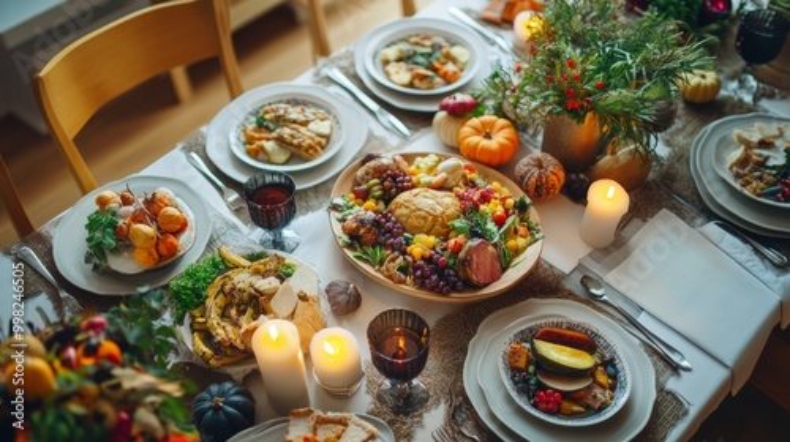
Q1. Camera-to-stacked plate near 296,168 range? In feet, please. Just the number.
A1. 6.4

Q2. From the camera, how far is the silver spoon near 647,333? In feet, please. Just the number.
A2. 5.7

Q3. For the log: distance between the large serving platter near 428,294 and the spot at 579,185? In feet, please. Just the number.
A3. 1.2

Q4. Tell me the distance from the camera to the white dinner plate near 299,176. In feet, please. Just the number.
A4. 6.4

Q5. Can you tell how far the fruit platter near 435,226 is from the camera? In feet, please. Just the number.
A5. 5.9

